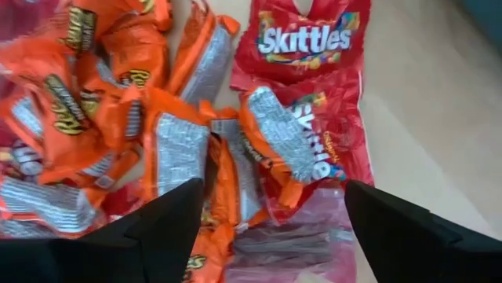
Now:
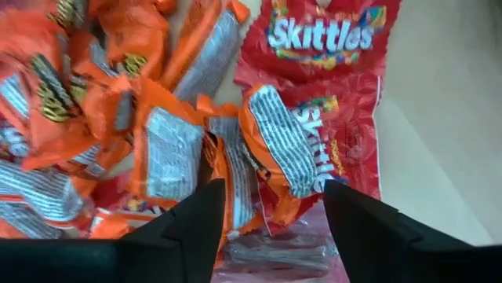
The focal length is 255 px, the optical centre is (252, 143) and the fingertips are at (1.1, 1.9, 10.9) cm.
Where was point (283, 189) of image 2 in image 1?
[285, 175]
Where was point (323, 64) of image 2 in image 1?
[309, 65]
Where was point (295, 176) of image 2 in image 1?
[295, 162]
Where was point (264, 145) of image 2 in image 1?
[264, 139]
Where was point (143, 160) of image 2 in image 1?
[153, 165]
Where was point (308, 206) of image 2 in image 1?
[309, 194]
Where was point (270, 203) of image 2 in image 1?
[273, 197]
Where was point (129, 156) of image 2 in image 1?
[136, 166]
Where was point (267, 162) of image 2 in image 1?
[269, 153]
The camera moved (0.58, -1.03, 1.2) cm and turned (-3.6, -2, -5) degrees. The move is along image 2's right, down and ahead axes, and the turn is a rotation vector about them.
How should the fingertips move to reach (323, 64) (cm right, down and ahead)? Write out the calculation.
Same point in image 1: (309, 65)
Lens distortion: small
With the camera's turn undone = (309, 65) rotated by (3.6, 2, 5) degrees = (327, 52)
Parallax in y = 52 − 64 = -12 px
Pixels from centre = 52 − 143 = -91 px
Depth = (focal length × move down − pixels from centre × move ahead) / parallax = (255 × (-1.03) − (-91) × 1.2) / (-12) = (-262.65 − (-109.2)) / (-12) = -153.45 / (-12) = 12.8 cm
Right of the camera = (x − centre x) × depth / focal length = (323 − 252) × 12.8 / 255 = 3.6 cm
Down from the camera = (y − centre y) × depth / focal length = (64 − 143) × 12.8 / 255 = -4.0 cm
Offset = (right, down, depth) − fingertips = (3.6, -4.0, 12.8) − (1.1, 1.9, 10.9) = (2.5, -5.9, 1.9) cm
Would the fingertips close on that exact spot? no
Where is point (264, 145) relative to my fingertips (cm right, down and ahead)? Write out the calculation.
Same point in image 1: (264, 139)
Lens distortion: small
With the camera's turn undone = (264, 139) rotated by (3.6, 2, 5) degrees = (274, 124)
Parallax in y = 124 − 145 = -21 px
Pixels from centre = 124 − 143 = -19 px
Depth = (focal length × move down − pixels from centre × move ahead) / parallax = (255 × (-1.03) − (-19) × 1.2) / (-21) = (-262.65 − (-22.8)) / (-21) = -239.85 / (-21) = 11.4 cm
Right of the camera = (x − centre x) × depth / focal length = (264 − 252) × 11.4 / 255 = 0.5 cm
Down from the camera = (y − centre y) × depth / focal length = (145 − 143) × 11.4 / 255 = 0.1 cm
Offset = (right, down, depth) − fingertips = (0.5, 0.1, 11.4) − (1.1, 1.9, 10.9) = (-0.6, -1.8, 0.5) cm
Would the fingertips close on that exact spot? maybe
